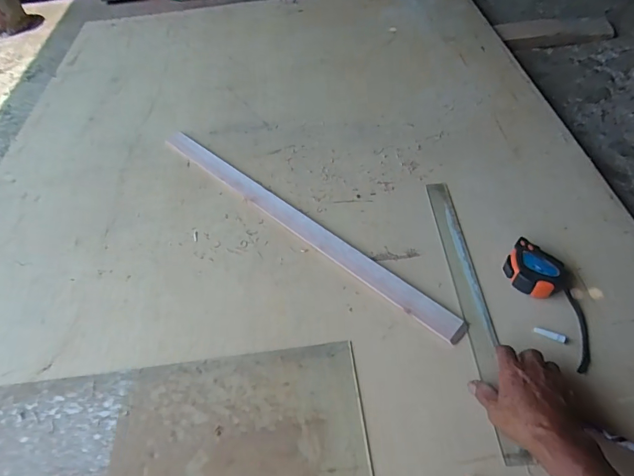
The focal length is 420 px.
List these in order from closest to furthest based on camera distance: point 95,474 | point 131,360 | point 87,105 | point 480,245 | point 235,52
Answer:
1. point 95,474
2. point 131,360
3. point 480,245
4. point 87,105
5. point 235,52

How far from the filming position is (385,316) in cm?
62.8

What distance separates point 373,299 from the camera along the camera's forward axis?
2.126 ft

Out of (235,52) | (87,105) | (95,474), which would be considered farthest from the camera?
(235,52)

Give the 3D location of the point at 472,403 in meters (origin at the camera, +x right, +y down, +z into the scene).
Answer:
(0.200, 0.213, 0.540)

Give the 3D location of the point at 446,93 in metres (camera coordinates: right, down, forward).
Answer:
(0.294, -0.329, 0.957)

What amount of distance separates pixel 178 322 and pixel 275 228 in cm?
22.9

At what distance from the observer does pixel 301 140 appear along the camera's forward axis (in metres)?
0.900

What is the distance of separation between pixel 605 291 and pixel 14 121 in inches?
53.67

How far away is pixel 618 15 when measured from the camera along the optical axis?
3.793 ft

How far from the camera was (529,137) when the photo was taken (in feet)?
2.735

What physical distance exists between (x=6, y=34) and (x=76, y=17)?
242mm

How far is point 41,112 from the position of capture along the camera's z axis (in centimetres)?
107.6

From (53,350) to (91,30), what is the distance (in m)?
1.082

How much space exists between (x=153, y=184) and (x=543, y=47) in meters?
1.041

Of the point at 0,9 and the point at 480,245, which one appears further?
the point at 0,9

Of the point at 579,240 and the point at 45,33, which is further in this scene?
the point at 45,33

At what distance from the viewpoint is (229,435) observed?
0.538 metres

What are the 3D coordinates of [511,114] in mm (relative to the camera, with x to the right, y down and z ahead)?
(408, -259, 882)

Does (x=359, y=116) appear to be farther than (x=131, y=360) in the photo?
Yes

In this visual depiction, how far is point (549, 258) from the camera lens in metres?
0.624

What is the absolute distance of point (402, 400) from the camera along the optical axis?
21.77 inches

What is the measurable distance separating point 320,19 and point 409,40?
0.974 feet
